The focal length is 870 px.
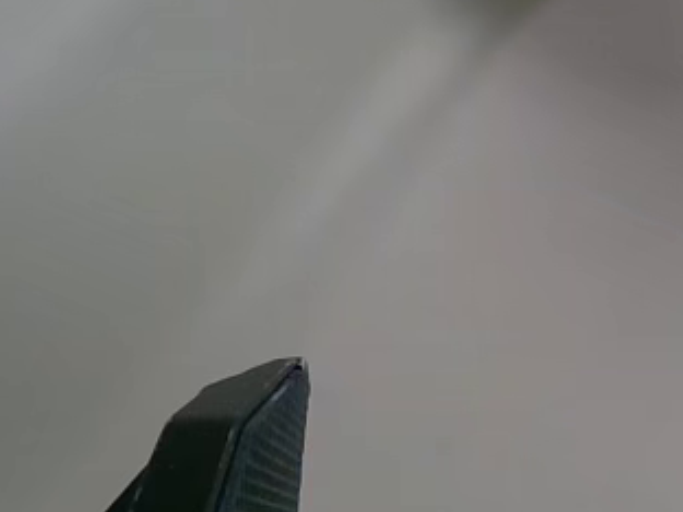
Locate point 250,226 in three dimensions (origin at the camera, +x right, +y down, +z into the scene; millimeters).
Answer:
(-22, -7, 221)

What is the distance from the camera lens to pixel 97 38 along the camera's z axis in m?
0.223

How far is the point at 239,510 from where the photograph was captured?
0.071 m

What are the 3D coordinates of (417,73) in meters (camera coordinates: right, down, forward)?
(0.021, -0.049, 0.233)

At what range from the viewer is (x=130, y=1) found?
225 millimetres

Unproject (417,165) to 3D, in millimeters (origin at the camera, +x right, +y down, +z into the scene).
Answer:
(20, -24, 230)

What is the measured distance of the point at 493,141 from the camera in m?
0.234

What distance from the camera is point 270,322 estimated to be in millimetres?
217

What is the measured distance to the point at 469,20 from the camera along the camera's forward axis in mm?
238

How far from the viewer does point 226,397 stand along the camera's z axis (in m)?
0.085

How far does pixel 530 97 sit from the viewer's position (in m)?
0.237

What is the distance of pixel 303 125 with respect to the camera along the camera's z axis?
0.744ft
